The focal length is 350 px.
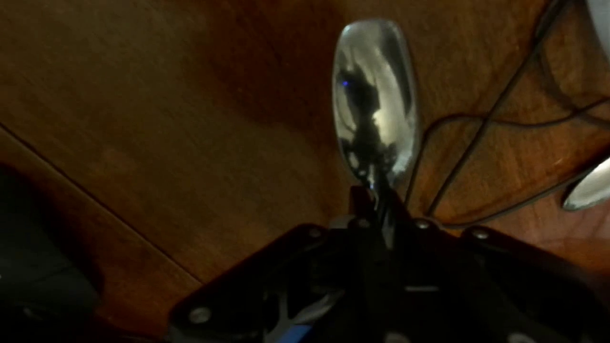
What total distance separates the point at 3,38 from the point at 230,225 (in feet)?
0.432

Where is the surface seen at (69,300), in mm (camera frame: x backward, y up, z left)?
(-184, -67, 124)

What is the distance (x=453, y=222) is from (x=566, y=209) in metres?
0.087

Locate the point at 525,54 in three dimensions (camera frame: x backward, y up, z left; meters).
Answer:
(-0.183, 0.062, -0.114)

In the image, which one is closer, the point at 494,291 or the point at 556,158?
the point at 494,291

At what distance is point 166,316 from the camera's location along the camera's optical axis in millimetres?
236

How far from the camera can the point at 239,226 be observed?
20.9 centimetres

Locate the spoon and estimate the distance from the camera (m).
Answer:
(376, 104), 0.143 m

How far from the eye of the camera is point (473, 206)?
236 mm

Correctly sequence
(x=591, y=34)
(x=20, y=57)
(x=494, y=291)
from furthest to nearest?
(x=591, y=34) → (x=20, y=57) → (x=494, y=291)

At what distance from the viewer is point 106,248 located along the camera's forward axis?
7.80 inches

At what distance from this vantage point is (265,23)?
153 mm

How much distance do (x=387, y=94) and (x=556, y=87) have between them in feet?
0.401

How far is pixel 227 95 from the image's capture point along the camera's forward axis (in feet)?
0.544

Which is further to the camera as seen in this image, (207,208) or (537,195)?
(537,195)

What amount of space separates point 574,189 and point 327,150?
17.9 cm

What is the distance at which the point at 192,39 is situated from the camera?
0.493ft

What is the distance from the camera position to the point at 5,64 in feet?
0.466
